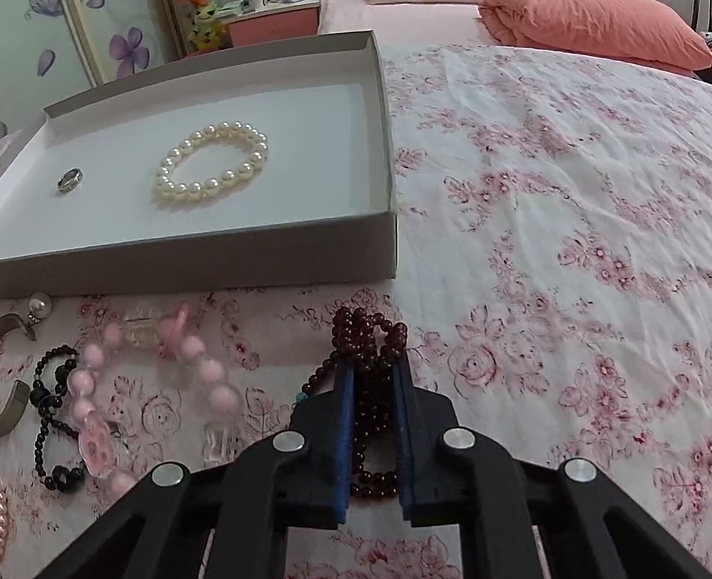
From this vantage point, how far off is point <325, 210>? Around 18.0 centimetres.
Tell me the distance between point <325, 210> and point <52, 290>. Around 14.8 centimetres.
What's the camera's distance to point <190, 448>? Around 12.0 centimetres.
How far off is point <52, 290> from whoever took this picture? Around 15.7 centimetres.
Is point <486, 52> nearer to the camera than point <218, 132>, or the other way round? Point <218, 132>.
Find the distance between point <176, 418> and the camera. Around 12.7 centimetres.
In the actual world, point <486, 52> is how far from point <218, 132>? Around 24.3 centimetres.
